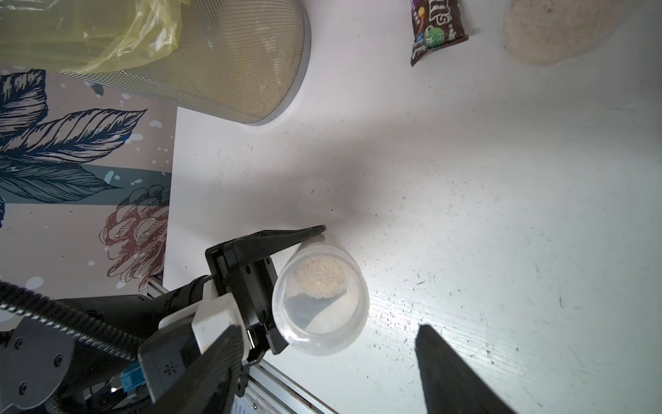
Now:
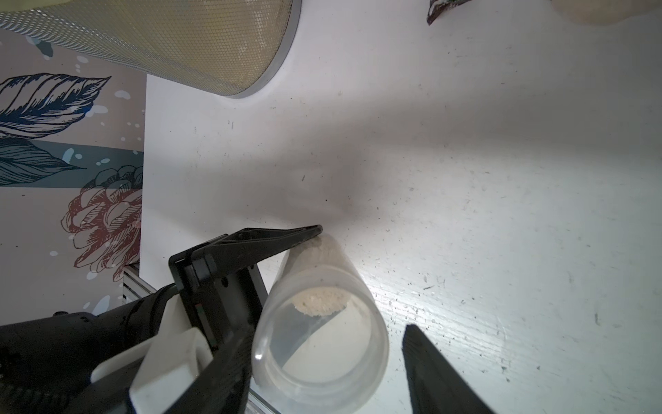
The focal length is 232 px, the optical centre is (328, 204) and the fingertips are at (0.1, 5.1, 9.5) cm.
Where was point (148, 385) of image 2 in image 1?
[204, 321]
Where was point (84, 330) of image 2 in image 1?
[142, 306]
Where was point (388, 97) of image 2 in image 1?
[382, 122]
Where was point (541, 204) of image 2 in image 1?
[509, 207]
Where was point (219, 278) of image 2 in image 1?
[244, 266]
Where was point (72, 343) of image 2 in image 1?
[136, 314]
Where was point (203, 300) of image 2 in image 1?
[231, 284]
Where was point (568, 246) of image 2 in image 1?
[533, 241]
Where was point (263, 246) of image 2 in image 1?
[278, 241]
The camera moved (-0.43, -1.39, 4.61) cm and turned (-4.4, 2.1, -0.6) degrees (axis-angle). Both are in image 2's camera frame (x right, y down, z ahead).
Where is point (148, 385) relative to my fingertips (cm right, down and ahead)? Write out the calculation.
Same point in image 1: (204, 321)
Lens distortion: small
Without the rotation = (204, 321) rotated by (4.4, -2.1, 0.6) degrees = (196, 300)
Shift in y = 300 − 385 = -85 px
Pixels from centre = 300 − 204 = 96 px
Depth = (focal length × move down − pixels from centre × move ahead) / shift = (232 × (-1.39) − 96 × 4.61) / (-85) = (-322.48 − 442.56) / (-85) = -765.04 / (-85) = 9.0 cm
Right of the camera ≈ -7.0 cm
Down from the camera ≈ 6.6 cm
Offset = (right, down, depth) − fingertips = (-7.0, 6.6, 9.0) − (0.1, 5.1, 9.5) = (-7.1, 1.5, -0.5) cm
Between the fingers? no
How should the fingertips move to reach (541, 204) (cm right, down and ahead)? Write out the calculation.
Same point in image 1: (509, 207)
Lens distortion: small
Without the rotation = (509, 207) rotated by (4.4, -2.1, 0.6) degrees = (496, 191)
Shift in x = 496 − 541 = -45 px
Pixels from centre = 496 − 328 = 168 px
Depth = (focal length × move right − pixels from centre × move ahead) / shift = (232 × (-0.43) − 168 × 4.61) / (-45) = (-99.76 − 774.48) / (-45) = -874.24 / (-45) = 19.4 cm
Right of the camera = (x − centre x) × depth / focal length = (541 − 328) × 19.4 / 232 = 17.8 cm
Down from the camera = (y − centre y) × depth / focal length = (204 − 204) × 19.4 / 232 = 0.0 cm
Offset = (right, down, depth) − fingertips = (17.8, 0.0, 19.4) − (0.1, 5.1, 9.5) = (17.7, -5.1, 9.9) cm
Between the fingers? no
